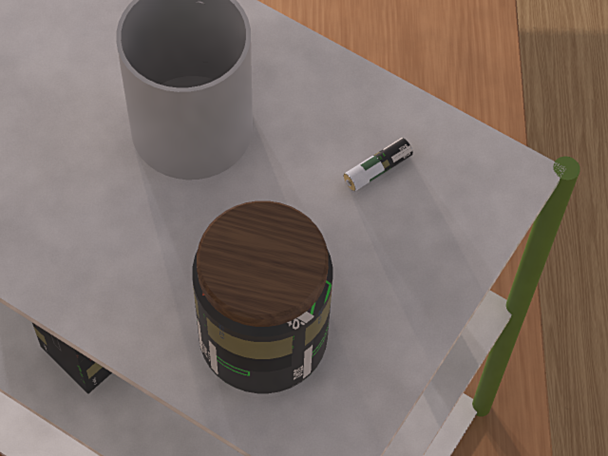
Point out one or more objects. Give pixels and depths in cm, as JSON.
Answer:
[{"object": "jar", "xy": [262, 296], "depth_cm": 85.4}]

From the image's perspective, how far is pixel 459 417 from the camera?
144.1 centimetres

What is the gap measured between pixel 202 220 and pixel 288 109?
106 millimetres

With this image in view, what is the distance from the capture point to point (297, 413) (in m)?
0.946

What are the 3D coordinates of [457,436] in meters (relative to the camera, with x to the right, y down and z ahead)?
(0.148, 0.201, 1.432)

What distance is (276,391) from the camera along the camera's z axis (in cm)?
94.6

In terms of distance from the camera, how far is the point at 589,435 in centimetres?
209.1

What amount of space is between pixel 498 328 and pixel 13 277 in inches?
17.05

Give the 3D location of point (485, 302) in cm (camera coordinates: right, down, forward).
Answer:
(15.2, 6.2, 124.1)

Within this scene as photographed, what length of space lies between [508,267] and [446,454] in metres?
0.218

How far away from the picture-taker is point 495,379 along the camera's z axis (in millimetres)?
1363

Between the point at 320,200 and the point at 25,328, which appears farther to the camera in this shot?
the point at 25,328

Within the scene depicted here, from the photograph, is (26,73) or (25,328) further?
(25,328)

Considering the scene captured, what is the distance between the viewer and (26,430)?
1426mm

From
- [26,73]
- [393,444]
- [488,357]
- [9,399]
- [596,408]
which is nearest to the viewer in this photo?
[26,73]

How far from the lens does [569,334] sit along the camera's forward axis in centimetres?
216.1

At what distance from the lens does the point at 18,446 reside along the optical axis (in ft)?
4.652

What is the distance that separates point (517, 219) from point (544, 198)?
0.026 metres
